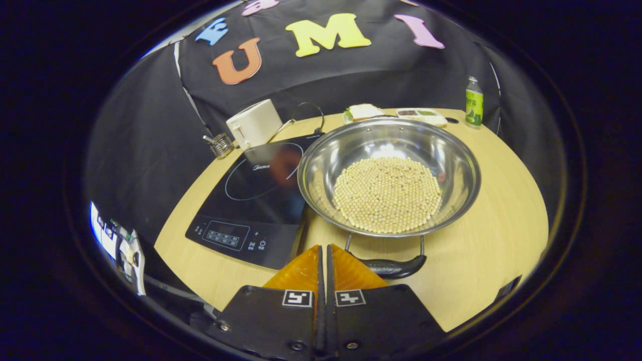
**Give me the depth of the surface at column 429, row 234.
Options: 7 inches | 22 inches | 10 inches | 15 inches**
7 inches

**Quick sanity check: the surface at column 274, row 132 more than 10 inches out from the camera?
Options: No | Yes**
Yes

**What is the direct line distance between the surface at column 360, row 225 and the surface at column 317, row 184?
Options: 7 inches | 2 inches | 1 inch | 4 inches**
4 inches

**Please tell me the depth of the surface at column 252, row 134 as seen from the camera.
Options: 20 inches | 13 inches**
20 inches

